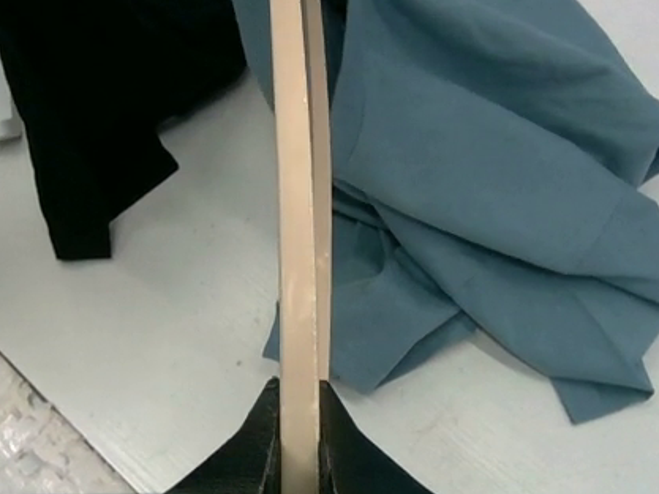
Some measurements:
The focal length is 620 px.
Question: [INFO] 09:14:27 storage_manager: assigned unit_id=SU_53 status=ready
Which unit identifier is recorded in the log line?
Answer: The unit identifier recorded in the log line is SU_53.

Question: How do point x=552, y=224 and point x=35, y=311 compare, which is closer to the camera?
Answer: Out of point x=552, y=224 and point x=35, y=311, closest to the camera is point x=552, y=224.

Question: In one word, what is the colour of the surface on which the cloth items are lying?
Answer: White

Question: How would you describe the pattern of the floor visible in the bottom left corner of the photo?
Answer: The floor has a mottled, speckled pattern in pale and brownish tones.

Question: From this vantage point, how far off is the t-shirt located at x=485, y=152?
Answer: In camera coordinates, the t-shirt located at x=485, y=152 has a depth of 41.0 centimetres.

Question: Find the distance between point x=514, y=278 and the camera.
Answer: Point x=514, y=278 sits 43.4 centimetres from the camera.

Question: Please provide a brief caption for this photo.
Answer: Gripper above crumpled fabric on a table

